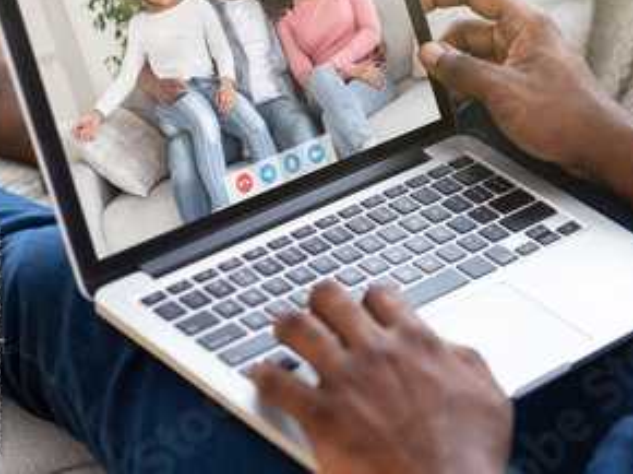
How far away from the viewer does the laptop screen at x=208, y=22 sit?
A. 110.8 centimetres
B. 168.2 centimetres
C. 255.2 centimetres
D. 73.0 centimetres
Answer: A
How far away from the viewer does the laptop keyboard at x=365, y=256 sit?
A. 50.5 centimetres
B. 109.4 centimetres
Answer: B
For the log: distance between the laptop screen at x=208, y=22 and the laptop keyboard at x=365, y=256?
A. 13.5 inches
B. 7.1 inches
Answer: B
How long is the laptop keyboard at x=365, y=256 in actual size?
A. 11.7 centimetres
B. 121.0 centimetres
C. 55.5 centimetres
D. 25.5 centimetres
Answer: D
